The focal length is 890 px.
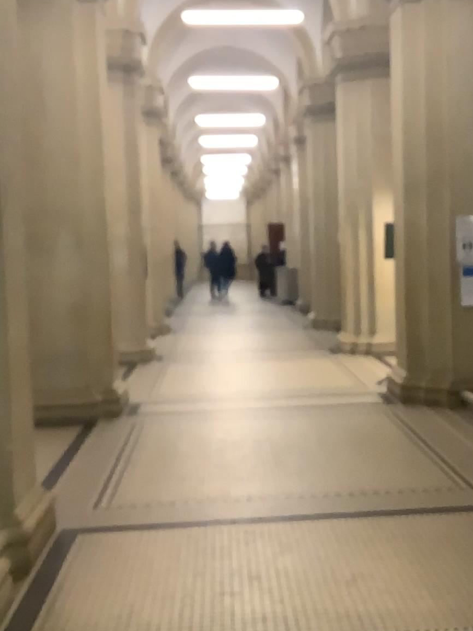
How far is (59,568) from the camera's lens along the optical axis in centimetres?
440

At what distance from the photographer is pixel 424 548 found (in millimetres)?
4435

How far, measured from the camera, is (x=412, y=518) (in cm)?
486

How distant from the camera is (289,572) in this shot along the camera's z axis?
4.22 metres

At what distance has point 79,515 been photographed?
16.7 ft

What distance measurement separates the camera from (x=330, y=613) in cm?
375

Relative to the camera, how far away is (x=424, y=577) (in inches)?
161
